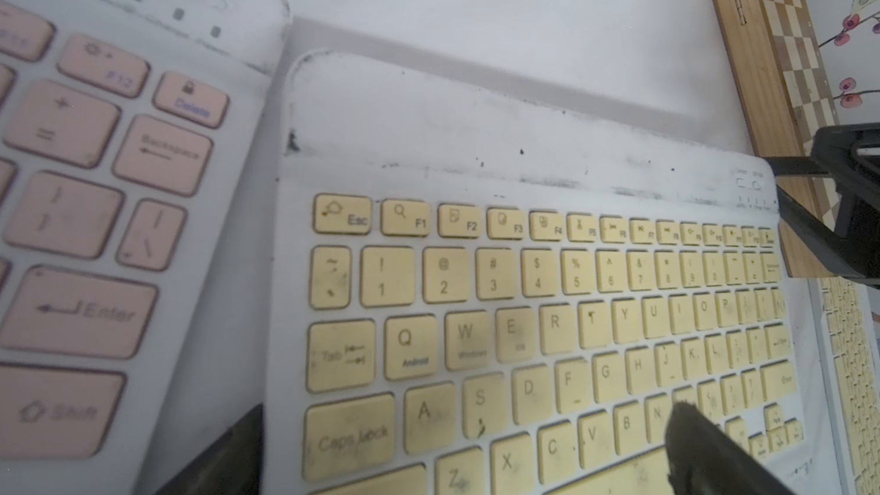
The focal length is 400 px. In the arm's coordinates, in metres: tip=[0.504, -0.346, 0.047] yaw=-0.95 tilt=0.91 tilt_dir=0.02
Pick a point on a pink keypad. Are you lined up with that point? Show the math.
Pink keypad: at (40, 202)
Going straight down, the gripper lands at: (448, 416)
Gap right in the picture ~ -0.087 m
Gap up in the picture ~ 0.045 m
Picture right, in the arm's axes = (cos(yaw), sin(yaw)) = (cos(-0.95), sin(-0.95)) = (0.582, -0.813)
Picture up, in the arm's axes = (-sin(yaw), cos(yaw)) = (0.813, 0.582)
Move = gap right * picture right + gap up * picture up = -0.087 * (0.582, -0.813) + 0.045 * (0.813, 0.582) = (-0.014, 0.097) m
Goal = tip + move = (0.504, -0.346) + (-0.014, 0.097) = (0.490, -0.249) m
Length of the move = sqrt((-0.014)**2 + 0.097**2) = 0.098 m
Lined up (within 0.02 m)? 0.098 >= 0.02, so no
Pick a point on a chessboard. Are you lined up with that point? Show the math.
Chessboard: at (782, 63)
Going straight down, the gripper lands at: (448, 416)
Gap right in the picture ~ 0.272 m
Gap up in the picture ~ 0.190 m
Picture right, in the arm's axes = (cos(yaw), sin(yaw)) = (cos(-0.95), sin(-0.95)) = (0.582, -0.813)
Picture up, in the arm's axes = (-sin(yaw), cos(yaw)) = (0.813, 0.582)
Move = gap right * picture right + gap up * picture up = 0.272 * (0.582, -0.813) + 0.190 * (0.813, 0.582) = (0.313, -0.111) m
Goal = tip + move = (0.504, -0.346) + (0.313, -0.111) = (0.817, -0.457) m
Length of the move = sqrt(0.313**2 + (-0.111)**2) = 0.332 m
Lined up (within 0.02 m)? 0.332 >= 0.02, so no
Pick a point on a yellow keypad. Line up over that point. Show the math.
Yellow keypad: at (527, 335)
Going straight down, the gripper lands at: (448, 416)
Gap right in the picture ~ 0.027 m
Gap up in the picture ~ 0.019 m
Picture right, in the arm's axes = (cos(yaw), sin(yaw)) = (cos(-0.95), sin(-0.95)) = (0.582, -0.813)
Picture up, in the arm's axes = (-sin(yaw), cos(yaw)) = (0.813, 0.582)
Move = gap right * picture right + gap up * picture up = 0.027 * (0.582, -0.813) + 0.019 * (0.813, 0.582) = (0.031, -0.011) m
Goal = tip + move = (0.504, -0.346) + (0.031, -0.011) = (0.535, -0.357) m
Length of the move = sqrt(0.031**2 + (-0.011)**2) = 0.033 m
Lined up before moving (within 0.02 m)? 0.033 >= 0.02, so no
